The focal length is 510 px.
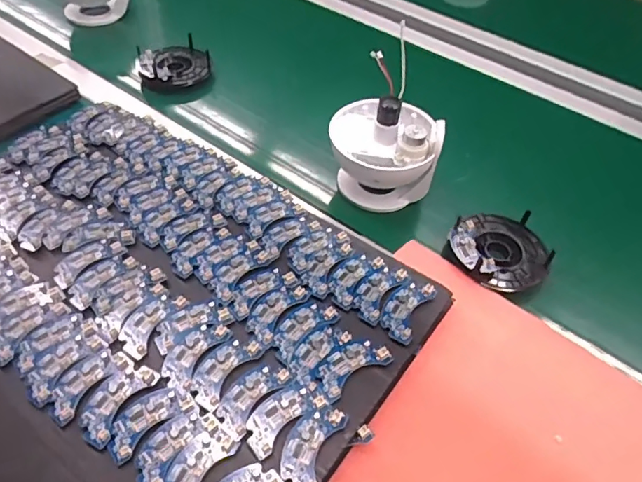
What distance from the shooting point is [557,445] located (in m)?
0.409

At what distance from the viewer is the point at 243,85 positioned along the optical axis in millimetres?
1218

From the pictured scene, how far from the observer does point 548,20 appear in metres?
1.265

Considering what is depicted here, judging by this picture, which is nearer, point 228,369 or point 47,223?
point 228,369

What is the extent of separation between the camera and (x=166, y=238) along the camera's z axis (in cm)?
49.5

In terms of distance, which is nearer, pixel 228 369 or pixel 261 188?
pixel 228 369

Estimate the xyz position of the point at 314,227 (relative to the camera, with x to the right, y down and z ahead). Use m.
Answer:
(-0.007, -0.013, 0.504)

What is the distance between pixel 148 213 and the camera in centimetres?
51.7

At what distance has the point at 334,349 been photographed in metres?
0.422

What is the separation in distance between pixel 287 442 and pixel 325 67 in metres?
0.860

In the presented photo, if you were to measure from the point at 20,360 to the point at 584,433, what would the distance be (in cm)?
45.5

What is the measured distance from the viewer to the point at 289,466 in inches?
14.16

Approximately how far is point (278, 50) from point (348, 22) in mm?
208

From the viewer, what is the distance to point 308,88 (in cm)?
112.8

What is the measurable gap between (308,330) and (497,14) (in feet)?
4.018

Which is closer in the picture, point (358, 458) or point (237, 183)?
point (358, 458)

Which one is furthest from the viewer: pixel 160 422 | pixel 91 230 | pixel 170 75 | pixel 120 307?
pixel 170 75

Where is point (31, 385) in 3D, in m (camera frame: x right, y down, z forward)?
(-0.222, 0.111, 0.396)

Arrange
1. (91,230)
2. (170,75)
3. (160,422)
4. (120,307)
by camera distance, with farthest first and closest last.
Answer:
(170,75) → (91,230) → (120,307) → (160,422)

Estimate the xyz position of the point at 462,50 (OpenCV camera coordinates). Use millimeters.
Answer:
(239, -321, 869)

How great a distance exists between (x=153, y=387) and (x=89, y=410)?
1.87 inches

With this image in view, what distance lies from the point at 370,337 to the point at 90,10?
2.448ft

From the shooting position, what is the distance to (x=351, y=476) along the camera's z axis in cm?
38.3
